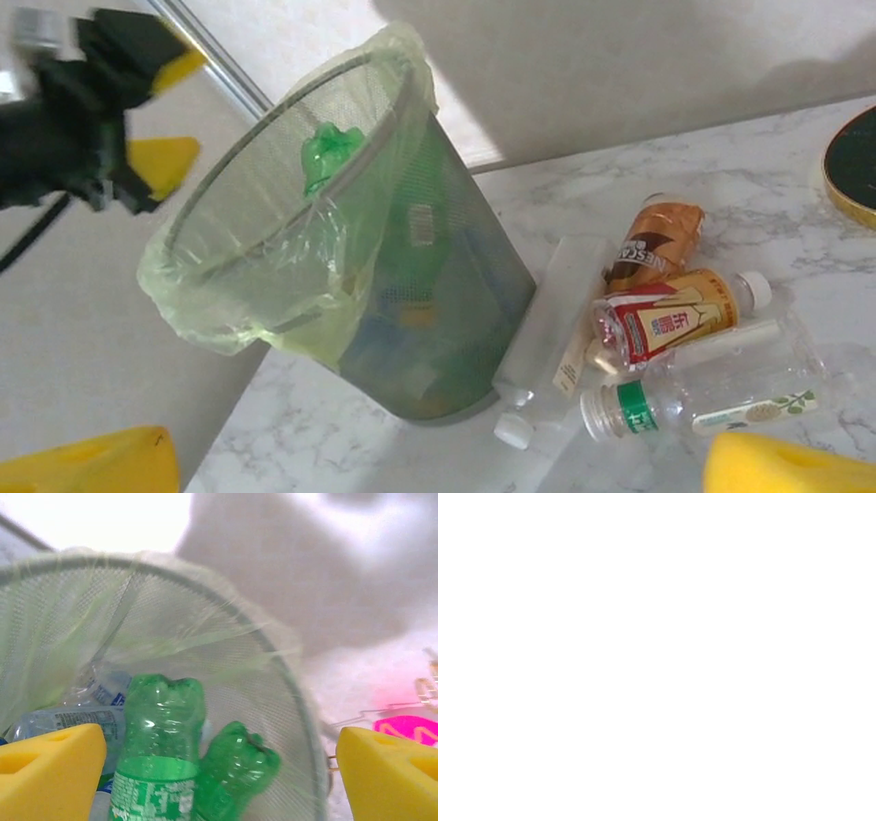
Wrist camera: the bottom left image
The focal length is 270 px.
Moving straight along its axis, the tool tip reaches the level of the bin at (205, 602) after 15 cm.
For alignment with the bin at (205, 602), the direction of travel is left.
